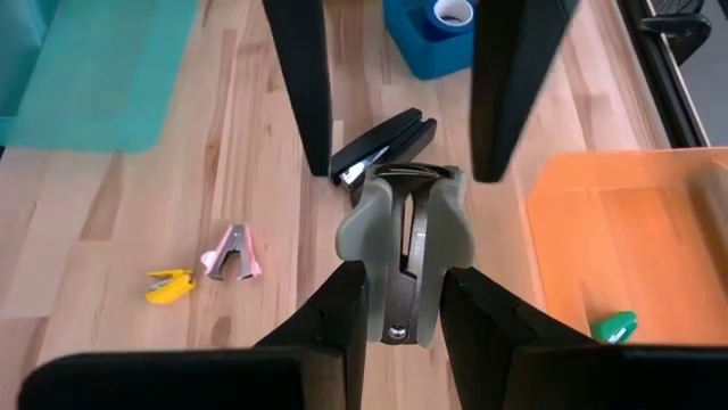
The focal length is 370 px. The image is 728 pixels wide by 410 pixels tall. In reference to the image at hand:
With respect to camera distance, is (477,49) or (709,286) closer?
(477,49)

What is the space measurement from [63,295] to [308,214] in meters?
0.237

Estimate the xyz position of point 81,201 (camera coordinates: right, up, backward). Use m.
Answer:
(-0.295, 0.005, -0.370)

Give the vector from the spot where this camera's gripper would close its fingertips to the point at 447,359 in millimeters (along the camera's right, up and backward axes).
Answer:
(57, -116, -214)

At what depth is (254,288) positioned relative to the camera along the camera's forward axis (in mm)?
342

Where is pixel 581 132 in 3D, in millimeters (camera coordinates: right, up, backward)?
(235, 82, -409)

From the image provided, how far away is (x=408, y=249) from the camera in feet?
0.326

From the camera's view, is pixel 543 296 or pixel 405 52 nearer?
pixel 543 296

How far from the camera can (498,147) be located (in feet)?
0.283

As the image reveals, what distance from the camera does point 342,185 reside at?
380mm

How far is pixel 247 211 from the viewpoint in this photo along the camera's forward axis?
0.369 metres

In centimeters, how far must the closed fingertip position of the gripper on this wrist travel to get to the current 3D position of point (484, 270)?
26.4

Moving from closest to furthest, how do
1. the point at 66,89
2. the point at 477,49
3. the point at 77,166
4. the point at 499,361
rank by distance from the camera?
the point at 499,361 < the point at 477,49 < the point at 77,166 < the point at 66,89

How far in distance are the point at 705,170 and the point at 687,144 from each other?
4.5 centimetres

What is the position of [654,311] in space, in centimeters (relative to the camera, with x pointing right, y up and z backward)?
(26.3, -9.8, -33.8)

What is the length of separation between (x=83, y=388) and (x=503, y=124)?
0.085 metres

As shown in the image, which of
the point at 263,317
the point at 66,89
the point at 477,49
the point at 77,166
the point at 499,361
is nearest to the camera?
the point at 499,361

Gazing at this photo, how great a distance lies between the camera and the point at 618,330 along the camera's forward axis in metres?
0.316

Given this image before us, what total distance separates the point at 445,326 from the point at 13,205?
470mm

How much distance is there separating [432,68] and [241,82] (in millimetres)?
220

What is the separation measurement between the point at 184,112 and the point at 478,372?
0.432 metres

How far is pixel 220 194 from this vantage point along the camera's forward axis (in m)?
0.376

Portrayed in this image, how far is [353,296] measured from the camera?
78 mm

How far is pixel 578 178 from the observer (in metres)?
0.366

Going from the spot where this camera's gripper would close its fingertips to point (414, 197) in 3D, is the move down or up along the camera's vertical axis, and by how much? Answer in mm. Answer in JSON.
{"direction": "up", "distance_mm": 21}

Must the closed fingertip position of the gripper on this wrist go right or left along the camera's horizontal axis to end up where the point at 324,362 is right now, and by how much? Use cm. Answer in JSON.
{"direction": "left", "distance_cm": 1.7}

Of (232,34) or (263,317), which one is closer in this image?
(263,317)
